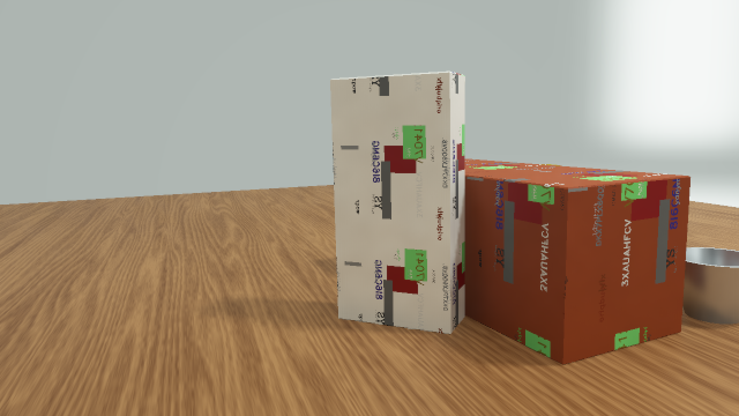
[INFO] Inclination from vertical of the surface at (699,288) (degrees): 16
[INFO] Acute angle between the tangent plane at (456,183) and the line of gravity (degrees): 0
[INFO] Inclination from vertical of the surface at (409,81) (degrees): 1
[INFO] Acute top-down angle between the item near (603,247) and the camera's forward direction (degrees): 26
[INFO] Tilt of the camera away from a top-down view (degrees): 81
